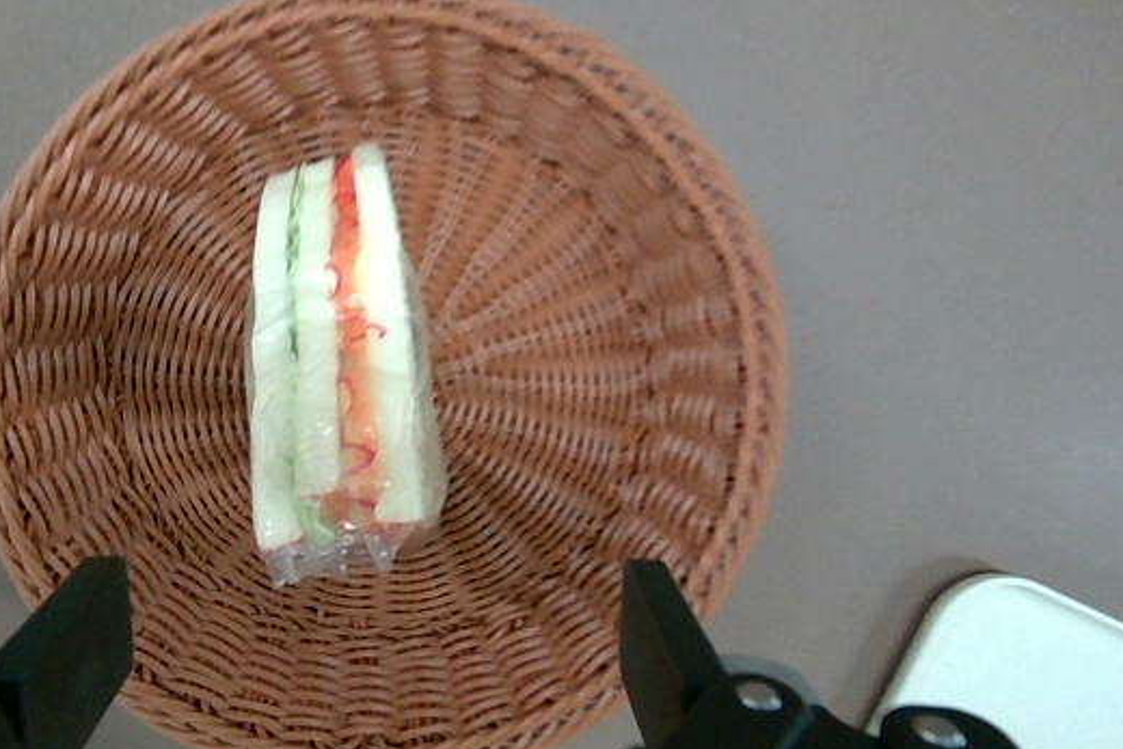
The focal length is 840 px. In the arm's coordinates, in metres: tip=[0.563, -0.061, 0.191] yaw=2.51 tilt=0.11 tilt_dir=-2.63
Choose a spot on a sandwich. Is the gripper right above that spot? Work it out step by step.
Sandwich: pixel (335, 359)
Spot straight below the gripper: (387, 477)
Gap right in the picture: about -0.015 m
Gap up in the picture: about 0.031 m
Picture right, in the arm's axes = (cos(yaw), sin(yaw)) = (cos(2.51), sin(2.51)) = (-0.807, 0.590)
Picture up, in the arm's axes = (-sin(yaw), cos(yaw)) = (-0.590, -0.807)
Move = gap right * picture right + gap up * picture up = -0.015 * (-0.807, 0.590) + 0.031 * (-0.590, -0.807) = (-0.006, -0.034) m
New position = tip + move = (0.563, -0.061) + (-0.006, -0.034) = (0.557, -0.095) m
Length of the move = sqrt((-0.006)^2 + (-0.034)^2) = 0.035 m
Lined up (within 0.02 m)? 0.035 >= 0.02, so no
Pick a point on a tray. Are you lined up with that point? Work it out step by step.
Tray: pixel (1020, 683)
Spot straight below the gripper: (387, 477)
Gap right in the picture: about 0.280 m
Gap up in the picture: about -0.134 m
Picture right, in the arm's axes = (cos(yaw), sin(yaw)) = (cos(2.51), sin(2.51)) = (-0.807, 0.590)
Picture up, in the arm's axes = (-sin(yaw), cos(yaw)) = (-0.590, -0.807)
Move = gap right * picture right + gap up * picture up = 0.280 * (-0.807, 0.590) + (-0.134) * (-0.590, -0.807) = (-0.147, 0.273) m
New position = tip + move = (0.563, -0.061) + (-0.147, 0.273) = (0.416, 0.212) m
Length of the move = sqrt((-0.147)^2 + 0.273^2) = 0.310 m
Lined up (within 0.02 m)? 0.310 >= 0.02, so no
